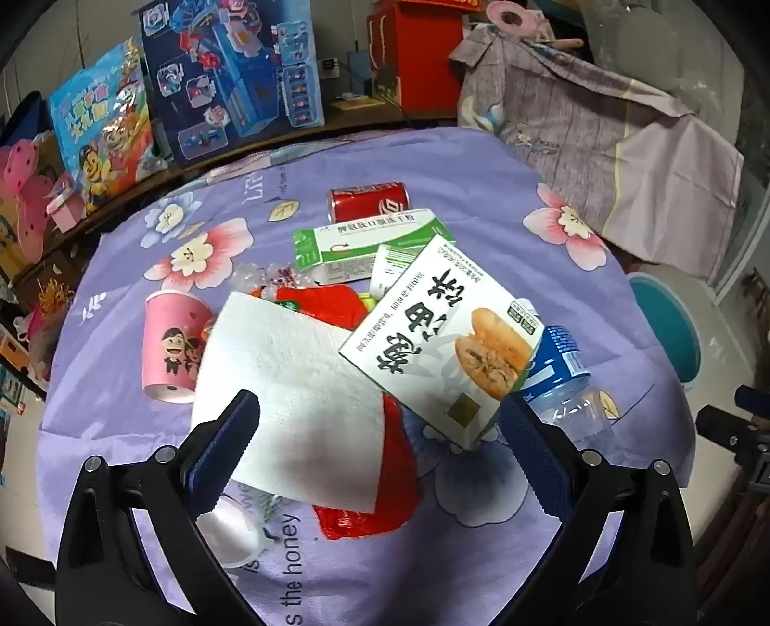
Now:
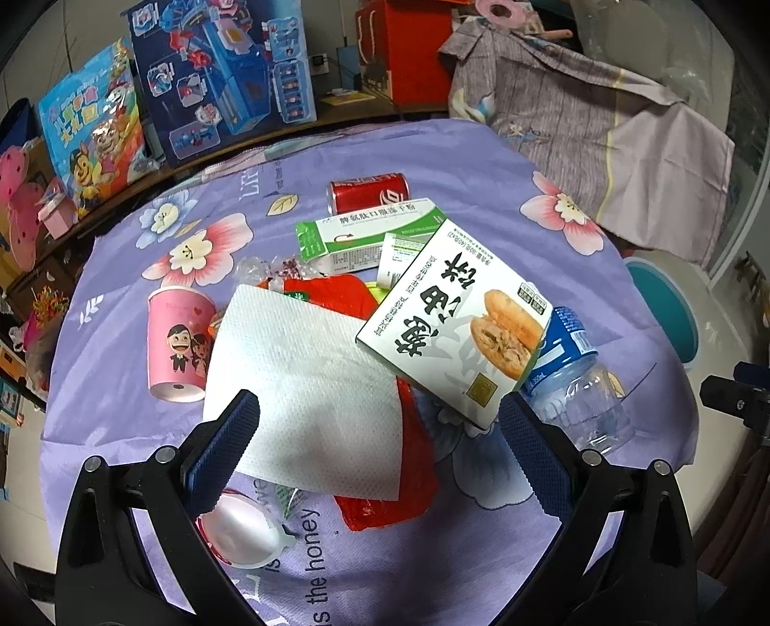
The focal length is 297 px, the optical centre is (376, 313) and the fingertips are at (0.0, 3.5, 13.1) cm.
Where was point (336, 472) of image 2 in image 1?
[317, 482]
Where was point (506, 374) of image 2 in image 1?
[491, 395]
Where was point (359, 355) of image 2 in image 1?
[347, 367]
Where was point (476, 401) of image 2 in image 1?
[457, 421]
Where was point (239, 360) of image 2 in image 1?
[228, 367]
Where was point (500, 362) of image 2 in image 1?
[485, 383]
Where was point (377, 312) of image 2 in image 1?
[360, 328]
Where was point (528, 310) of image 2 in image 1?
[517, 329]
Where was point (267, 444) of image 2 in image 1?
[250, 450]
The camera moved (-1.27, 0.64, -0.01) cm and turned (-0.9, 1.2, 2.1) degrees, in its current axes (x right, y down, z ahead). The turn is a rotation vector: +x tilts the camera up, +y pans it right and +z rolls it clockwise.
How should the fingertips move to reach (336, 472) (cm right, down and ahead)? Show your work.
Same point in image 1: (317, 482)
Lens distortion: too large to triangulate
Depth ≈ 15.1 cm
Right of the camera ≈ -2.3 cm
Down from the camera ≈ 9.1 cm
From the fingertips = (right, down, depth) - fingertips = (-2.3, 9.1, 15.1) - (0.0, 3.5, 13.1) = (-2.3, 5.6, 2.0) cm
Would closing now pinch that exact spot? no
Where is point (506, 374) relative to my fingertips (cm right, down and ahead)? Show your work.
Same point in image 1: (491, 395)
Lens distortion: too large to triangulate
Depth ≈ 16.3 cm
Right of the camera ≈ 7.8 cm
Down from the camera ≈ 3.7 cm
From the fingertips = (right, down, depth) - fingertips = (7.8, 3.7, 16.3) - (0.0, 3.5, 13.1) = (7.8, 0.2, 3.2) cm
Would closing now pinch that exact spot? no
